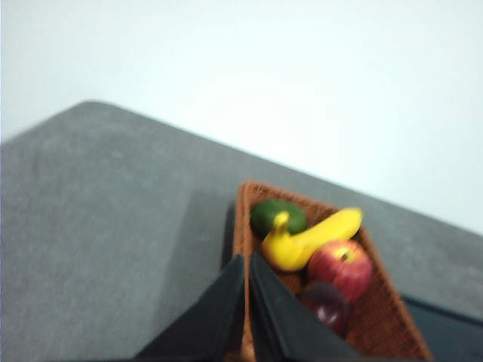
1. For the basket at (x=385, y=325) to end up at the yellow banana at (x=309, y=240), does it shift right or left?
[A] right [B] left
B
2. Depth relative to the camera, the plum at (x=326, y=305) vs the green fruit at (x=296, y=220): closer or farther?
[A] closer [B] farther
A
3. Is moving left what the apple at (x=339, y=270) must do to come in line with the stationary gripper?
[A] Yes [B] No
A
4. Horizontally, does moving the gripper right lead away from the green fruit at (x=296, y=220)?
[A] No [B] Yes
A
